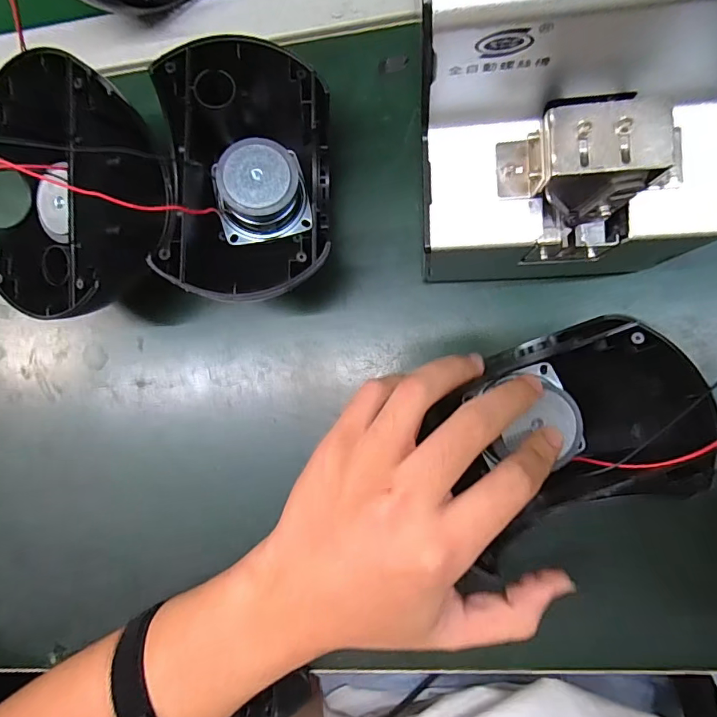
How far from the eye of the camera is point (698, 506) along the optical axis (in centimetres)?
25.8

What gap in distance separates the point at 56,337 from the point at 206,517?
6.19 inches

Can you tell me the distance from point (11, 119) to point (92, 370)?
0.149 meters

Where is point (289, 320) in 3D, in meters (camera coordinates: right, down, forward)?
(-0.044, -0.024, 0.290)

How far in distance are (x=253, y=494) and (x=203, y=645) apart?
93mm

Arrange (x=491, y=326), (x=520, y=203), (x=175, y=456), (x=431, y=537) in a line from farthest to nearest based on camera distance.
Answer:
(x=175, y=456) → (x=491, y=326) → (x=520, y=203) → (x=431, y=537)

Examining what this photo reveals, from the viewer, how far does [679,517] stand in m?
0.261

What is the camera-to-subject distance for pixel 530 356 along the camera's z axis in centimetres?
21.4

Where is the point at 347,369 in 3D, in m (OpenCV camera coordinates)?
(-0.007, 0.007, 0.281)

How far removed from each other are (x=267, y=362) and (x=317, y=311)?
45mm

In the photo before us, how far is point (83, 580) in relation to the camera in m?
0.303

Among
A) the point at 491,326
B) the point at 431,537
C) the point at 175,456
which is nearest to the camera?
the point at 431,537

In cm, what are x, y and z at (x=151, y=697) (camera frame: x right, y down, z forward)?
(-9.8, 16.1, 21.5)

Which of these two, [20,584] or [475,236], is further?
[20,584]

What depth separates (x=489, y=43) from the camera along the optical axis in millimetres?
150

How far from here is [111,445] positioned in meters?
0.301

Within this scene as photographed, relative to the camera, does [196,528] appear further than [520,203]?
Yes

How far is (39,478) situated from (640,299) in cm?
39.9

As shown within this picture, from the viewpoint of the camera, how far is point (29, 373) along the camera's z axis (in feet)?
1.000

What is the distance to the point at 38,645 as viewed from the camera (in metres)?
0.300

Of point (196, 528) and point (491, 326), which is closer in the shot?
point (491, 326)

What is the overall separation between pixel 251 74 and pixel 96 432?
242 millimetres

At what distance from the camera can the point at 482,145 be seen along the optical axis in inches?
7.77
